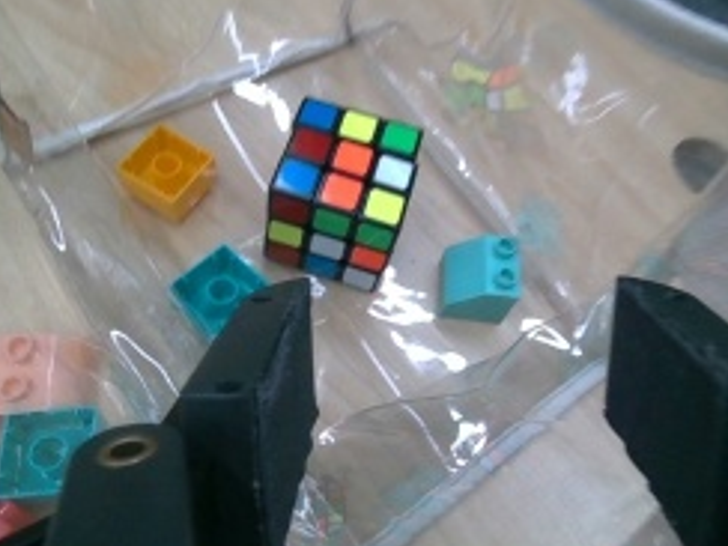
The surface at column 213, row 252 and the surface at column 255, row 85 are 0.122 m apart.
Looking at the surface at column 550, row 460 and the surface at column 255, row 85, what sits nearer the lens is the surface at column 550, row 460.
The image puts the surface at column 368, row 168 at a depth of 0.272 m.
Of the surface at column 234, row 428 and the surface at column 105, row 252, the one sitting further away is the surface at column 105, row 252.
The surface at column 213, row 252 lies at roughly 0.283 m from the camera.
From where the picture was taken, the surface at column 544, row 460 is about 0.281 m away.
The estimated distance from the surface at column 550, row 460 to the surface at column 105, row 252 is 0.221 m.
